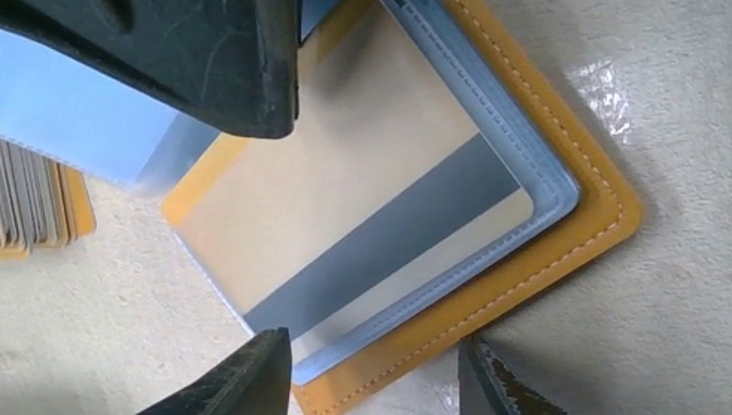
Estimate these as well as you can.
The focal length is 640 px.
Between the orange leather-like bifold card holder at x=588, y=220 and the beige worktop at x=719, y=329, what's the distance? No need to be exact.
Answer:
3 cm
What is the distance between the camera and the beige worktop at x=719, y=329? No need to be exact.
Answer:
12 cm
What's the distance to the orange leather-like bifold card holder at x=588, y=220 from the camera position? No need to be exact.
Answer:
13 cm
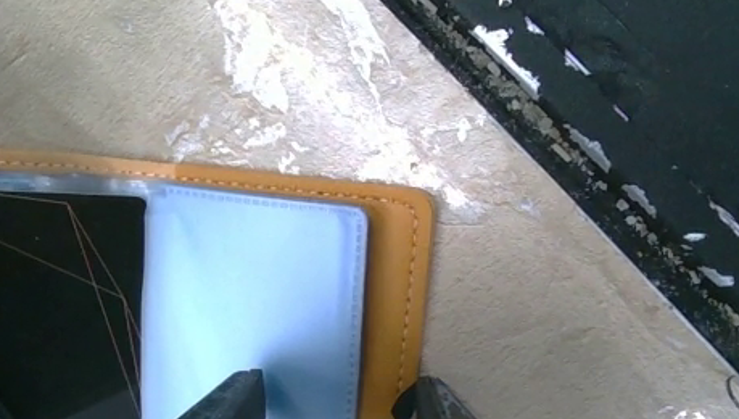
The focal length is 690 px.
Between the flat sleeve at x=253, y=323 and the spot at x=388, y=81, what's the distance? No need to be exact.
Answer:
6 cm
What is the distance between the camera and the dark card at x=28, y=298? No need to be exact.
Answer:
15 cm
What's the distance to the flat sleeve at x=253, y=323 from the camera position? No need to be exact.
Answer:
15 cm
